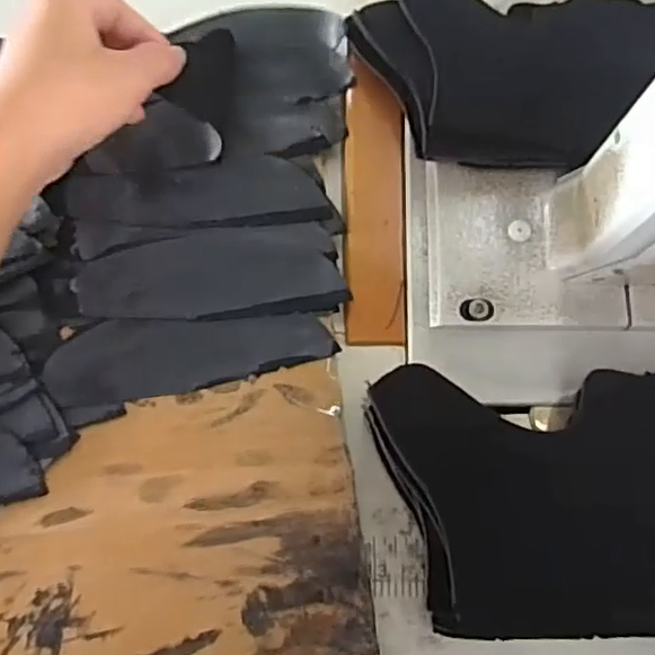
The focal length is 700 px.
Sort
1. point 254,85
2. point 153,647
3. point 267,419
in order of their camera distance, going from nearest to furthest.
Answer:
point 153,647 → point 267,419 → point 254,85

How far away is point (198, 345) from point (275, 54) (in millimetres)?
178

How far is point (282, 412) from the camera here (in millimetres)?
345

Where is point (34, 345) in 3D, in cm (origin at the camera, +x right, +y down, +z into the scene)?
(-14.5, 0.9, 35.9)

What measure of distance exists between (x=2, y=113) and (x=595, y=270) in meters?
0.27

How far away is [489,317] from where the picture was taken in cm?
34.9

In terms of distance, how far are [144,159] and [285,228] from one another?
9.1cm

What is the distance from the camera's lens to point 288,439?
1.114 ft

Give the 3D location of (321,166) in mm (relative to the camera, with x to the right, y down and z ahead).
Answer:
(-2, -92, 398)

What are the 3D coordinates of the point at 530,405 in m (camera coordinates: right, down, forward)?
(0.102, 0.039, 0.345)

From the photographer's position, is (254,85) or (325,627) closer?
(325,627)

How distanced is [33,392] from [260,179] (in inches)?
6.32

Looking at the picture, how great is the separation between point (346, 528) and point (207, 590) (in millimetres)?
66

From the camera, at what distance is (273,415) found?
1.131 feet

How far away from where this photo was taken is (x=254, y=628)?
0.31m

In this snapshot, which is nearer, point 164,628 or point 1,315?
point 164,628

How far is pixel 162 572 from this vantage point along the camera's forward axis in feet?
1.05

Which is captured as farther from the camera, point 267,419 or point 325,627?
point 267,419

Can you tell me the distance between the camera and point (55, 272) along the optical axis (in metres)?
0.37

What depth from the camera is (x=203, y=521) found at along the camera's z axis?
1.077ft

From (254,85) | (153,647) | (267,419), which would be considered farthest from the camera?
(254,85)

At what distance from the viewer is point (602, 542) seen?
12.59 inches

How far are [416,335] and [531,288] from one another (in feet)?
0.21
